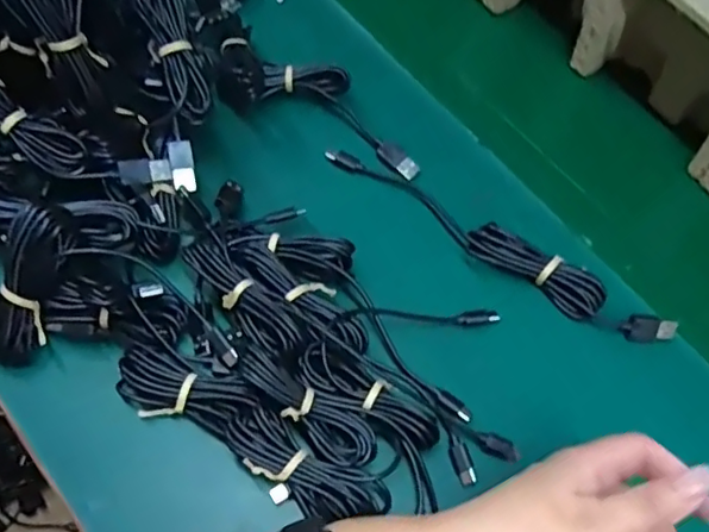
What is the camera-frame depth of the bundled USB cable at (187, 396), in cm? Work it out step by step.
Edge pixels: (126, 348), (258, 404)
Physical span parallel to the image plane ≈ 7.9 cm
Span in the image = √((258 − 126)² + (404 − 348)²) = 143 px
Focal length ≈ 670 px
Depth = focal length × physical span / span in the image = 670 × 7.9 / 143 = 37.0 cm
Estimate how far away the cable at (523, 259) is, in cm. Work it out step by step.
Edge pixels: (332, 151), (657, 340)
Physical span parallel to the image plane ≈ 24.4 cm
Span in the image = √((657 − 332)² + (340 − 151)²) = 376 px
Depth = focal length × physical span / span in the image = 670 × 24.4 / 376 = 43.5 cm
